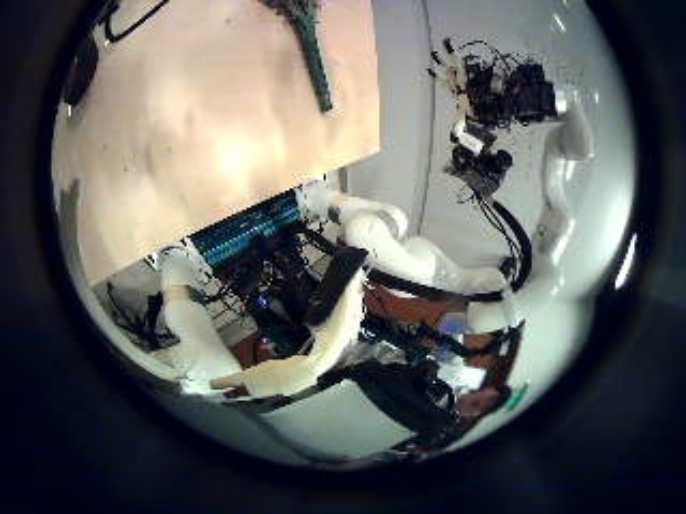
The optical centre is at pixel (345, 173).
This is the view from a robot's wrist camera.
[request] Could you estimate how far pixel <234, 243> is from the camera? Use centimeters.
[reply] 37.0 centimeters
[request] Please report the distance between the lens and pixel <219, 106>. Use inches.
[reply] 10.0 inches
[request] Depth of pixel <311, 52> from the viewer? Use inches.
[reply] 13.7 inches
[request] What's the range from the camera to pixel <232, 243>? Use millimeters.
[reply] 365 millimeters
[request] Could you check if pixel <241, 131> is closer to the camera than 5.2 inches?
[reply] no
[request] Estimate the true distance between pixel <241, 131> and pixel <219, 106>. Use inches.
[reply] 2.8 inches
